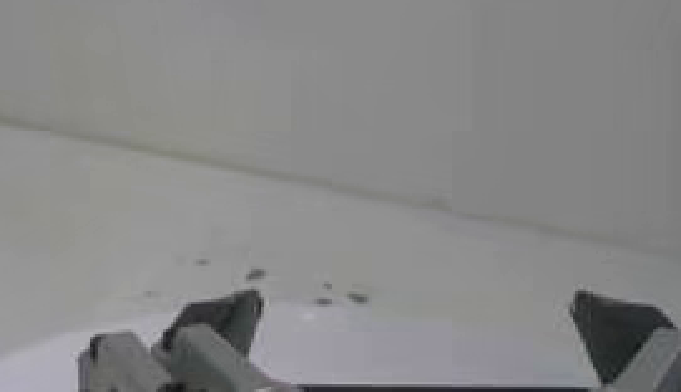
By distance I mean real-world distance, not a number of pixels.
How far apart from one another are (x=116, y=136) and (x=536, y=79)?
298 mm

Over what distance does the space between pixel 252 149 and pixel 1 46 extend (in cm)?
19.7

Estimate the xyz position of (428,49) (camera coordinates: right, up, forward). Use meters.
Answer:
(0.058, 0.097, 0.532)

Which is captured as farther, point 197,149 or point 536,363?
point 197,149

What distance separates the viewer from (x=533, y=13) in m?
0.51

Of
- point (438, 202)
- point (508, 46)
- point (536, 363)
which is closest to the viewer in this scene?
point (536, 363)

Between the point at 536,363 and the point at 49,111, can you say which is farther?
the point at 49,111

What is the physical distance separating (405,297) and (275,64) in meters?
0.20

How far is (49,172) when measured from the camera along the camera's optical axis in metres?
0.53

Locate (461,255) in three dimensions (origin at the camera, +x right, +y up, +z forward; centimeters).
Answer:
(7.3, -3.5, 50.0)

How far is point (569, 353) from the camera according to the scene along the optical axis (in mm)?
409

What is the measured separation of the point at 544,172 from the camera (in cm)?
54.4

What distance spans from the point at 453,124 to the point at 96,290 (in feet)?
0.84

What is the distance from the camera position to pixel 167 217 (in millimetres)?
492

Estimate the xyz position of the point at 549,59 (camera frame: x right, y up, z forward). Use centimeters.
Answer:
(13.5, 8.8, 51.9)

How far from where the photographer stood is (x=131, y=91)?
58.4 centimetres

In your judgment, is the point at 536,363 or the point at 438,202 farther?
the point at 438,202

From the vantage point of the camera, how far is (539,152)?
540 mm

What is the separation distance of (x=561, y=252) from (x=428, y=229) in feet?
0.28

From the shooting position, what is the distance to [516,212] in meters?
0.56

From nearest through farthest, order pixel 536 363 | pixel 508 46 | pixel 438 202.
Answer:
pixel 536 363 → pixel 508 46 → pixel 438 202

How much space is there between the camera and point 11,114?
61.0cm

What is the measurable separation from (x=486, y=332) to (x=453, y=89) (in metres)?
0.18
